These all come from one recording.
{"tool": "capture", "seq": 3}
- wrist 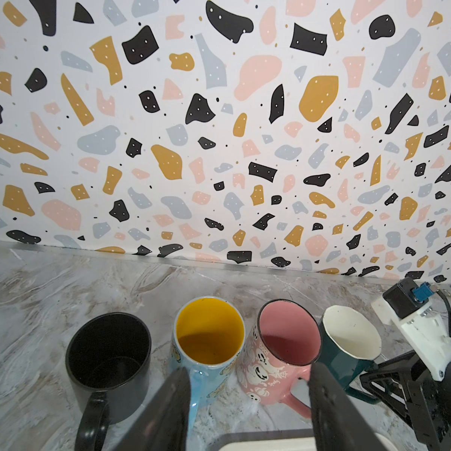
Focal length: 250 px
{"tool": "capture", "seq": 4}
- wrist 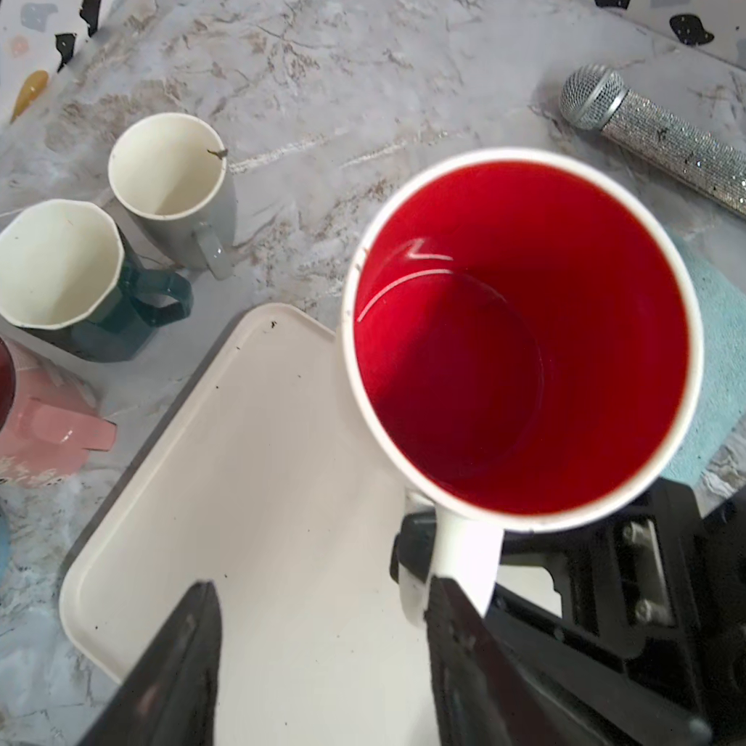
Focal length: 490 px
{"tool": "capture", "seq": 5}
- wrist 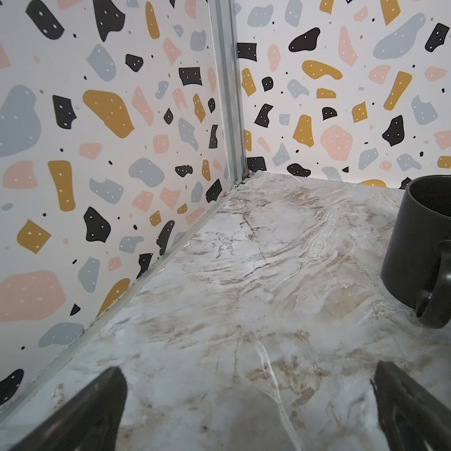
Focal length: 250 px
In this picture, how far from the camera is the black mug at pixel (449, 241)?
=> 0.195 m.
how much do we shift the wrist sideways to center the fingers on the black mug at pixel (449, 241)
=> Right: 0.155 m.
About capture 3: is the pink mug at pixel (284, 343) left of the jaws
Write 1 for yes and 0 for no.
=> 0
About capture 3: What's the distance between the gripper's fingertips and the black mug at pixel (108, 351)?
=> 0.308 m.
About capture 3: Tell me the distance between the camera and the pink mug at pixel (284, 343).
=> 0.381 m.
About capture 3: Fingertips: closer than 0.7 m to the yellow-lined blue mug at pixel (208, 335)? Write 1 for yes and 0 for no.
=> 1
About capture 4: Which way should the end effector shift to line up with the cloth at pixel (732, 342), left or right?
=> Right.
